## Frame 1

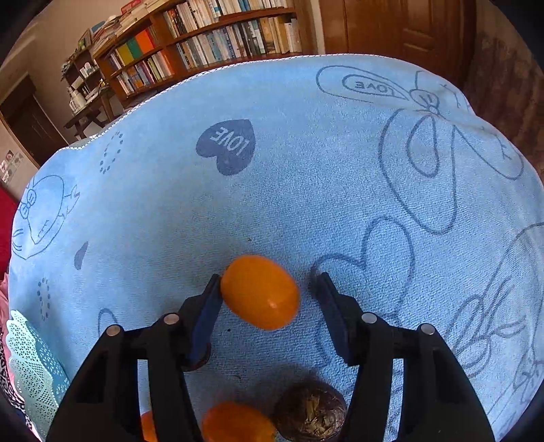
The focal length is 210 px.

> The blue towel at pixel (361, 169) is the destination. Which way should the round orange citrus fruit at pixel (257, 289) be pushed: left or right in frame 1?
right
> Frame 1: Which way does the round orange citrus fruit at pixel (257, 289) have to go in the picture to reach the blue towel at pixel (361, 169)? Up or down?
up
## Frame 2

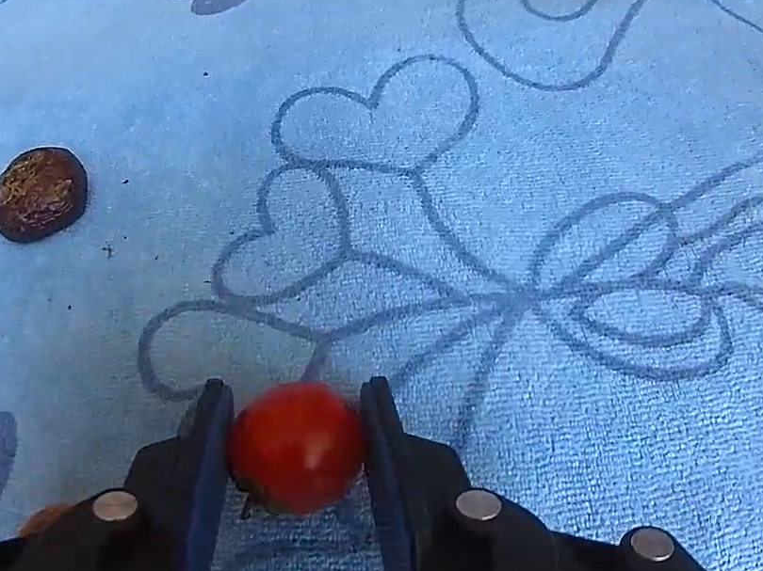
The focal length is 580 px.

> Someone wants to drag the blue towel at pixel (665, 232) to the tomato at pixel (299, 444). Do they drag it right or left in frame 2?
left
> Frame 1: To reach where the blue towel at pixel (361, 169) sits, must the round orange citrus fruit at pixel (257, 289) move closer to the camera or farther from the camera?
farther
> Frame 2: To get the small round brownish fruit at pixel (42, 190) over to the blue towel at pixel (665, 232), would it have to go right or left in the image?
right
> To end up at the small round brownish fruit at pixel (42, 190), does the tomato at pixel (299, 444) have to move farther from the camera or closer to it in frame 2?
farther
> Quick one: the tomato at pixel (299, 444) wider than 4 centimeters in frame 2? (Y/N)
N
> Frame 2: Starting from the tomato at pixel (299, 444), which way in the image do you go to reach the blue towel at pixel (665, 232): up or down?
up
